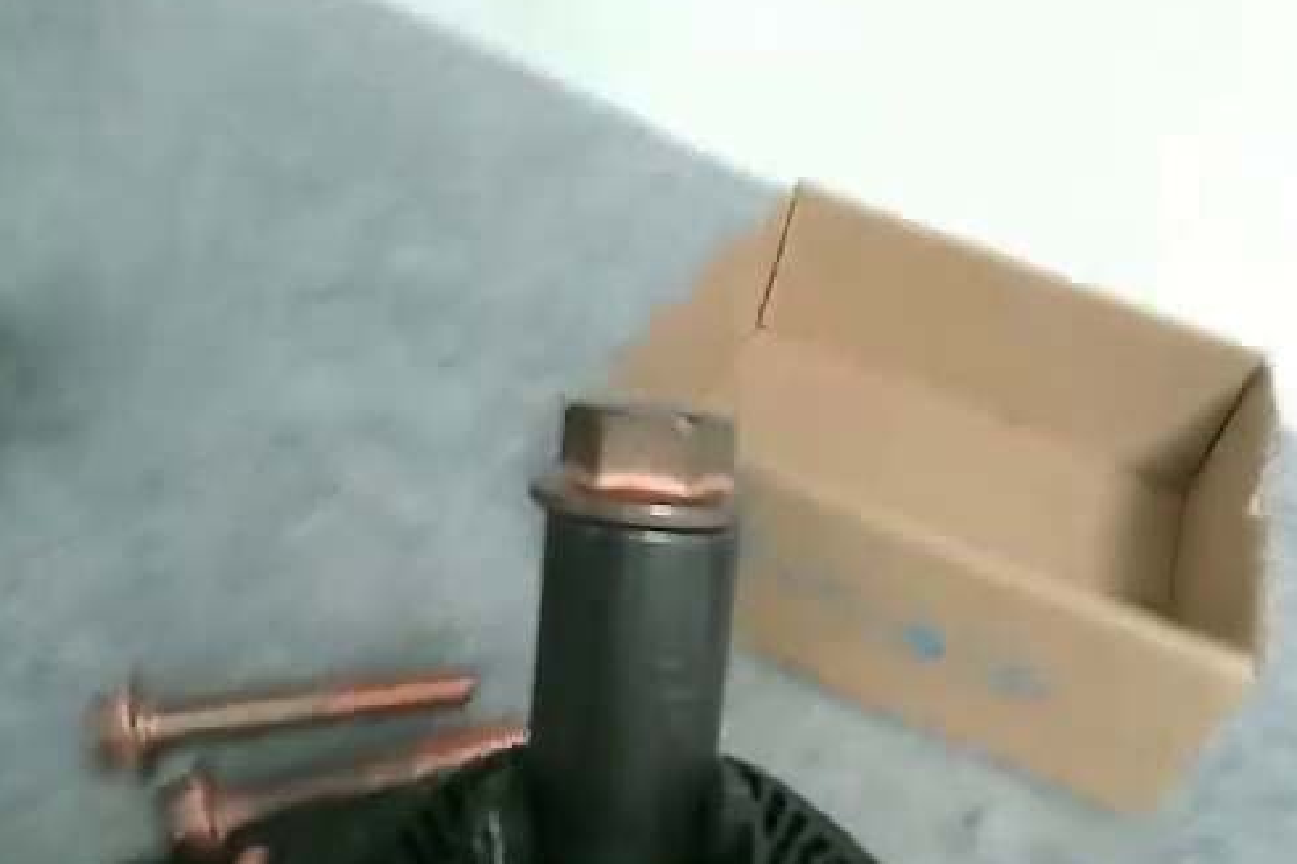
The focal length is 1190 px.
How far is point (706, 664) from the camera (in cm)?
10.8
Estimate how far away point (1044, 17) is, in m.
0.406
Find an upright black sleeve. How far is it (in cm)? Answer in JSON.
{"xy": [632, 690], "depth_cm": 10.5}
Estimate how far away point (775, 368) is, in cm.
37.8
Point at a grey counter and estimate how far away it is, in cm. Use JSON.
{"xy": [122, 321], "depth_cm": 33.1}
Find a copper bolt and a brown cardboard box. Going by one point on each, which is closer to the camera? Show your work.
Copper bolt: pixel (645, 453), depth ≈ 10.2 cm
Brown cardboard box: pixel (968, 638), depth ≈ 24.9 cm
Comparison: 10.2 < 24.9
Closer: copper bolt
